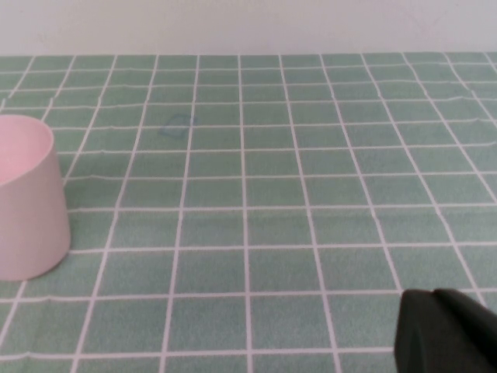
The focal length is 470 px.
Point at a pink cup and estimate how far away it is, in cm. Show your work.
Position in the image: (35, 232)
Edges: (35, 119), (35, 276)
Span in pixels = 276 − 119 = 157 px
Physical span ≈ 10.4 cm
Distance from the camera = focal length × physical span ÷ span in pixels = 470 × 10.4 ÷ 157 = 31.1 cm
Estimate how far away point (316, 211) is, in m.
0.376
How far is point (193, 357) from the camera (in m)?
0.277
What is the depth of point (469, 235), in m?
0.356
